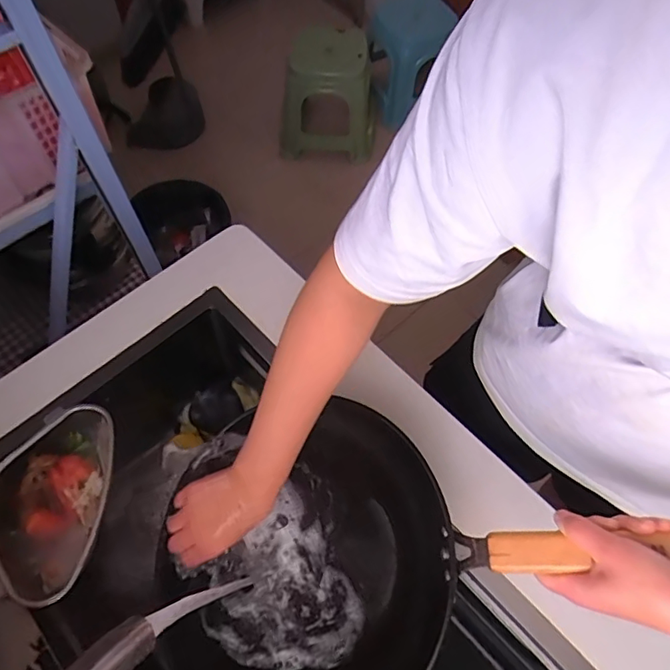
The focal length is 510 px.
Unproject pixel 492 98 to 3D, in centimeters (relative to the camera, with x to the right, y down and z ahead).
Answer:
(7.5, -11.3, 24.5)

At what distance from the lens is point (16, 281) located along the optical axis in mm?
1021

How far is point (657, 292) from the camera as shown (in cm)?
24.7

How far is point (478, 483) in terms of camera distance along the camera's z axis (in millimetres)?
611

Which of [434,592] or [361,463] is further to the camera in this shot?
[361,463]

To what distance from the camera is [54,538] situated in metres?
0.594

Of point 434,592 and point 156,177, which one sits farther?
point 156,177

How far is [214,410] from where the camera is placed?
0.801 m

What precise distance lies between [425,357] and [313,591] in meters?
0.397

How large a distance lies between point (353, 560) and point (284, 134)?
1.459 meters

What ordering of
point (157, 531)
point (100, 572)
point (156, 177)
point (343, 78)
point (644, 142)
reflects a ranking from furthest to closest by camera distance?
point (156, 177) → point (343, 78) → point (100, 572) → point (157, 531) → point (644, 142)

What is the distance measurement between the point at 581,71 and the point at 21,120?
73.7 cm

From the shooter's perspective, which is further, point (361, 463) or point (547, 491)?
point (547, 491)

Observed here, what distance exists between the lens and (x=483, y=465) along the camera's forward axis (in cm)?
60.8

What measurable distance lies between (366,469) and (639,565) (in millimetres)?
307

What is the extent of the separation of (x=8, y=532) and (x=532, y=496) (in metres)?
0.603

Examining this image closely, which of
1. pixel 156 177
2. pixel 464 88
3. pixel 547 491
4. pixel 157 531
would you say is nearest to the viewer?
pixel 464 88

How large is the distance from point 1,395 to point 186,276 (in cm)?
26.5

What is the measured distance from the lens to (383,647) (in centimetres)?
46.8

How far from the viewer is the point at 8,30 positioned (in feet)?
1.914

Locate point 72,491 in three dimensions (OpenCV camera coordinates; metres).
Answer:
(-0.305, 0.183, 0.596)

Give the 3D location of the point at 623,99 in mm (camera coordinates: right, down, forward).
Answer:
(118, -97, 210)

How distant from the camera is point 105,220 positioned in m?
1.047
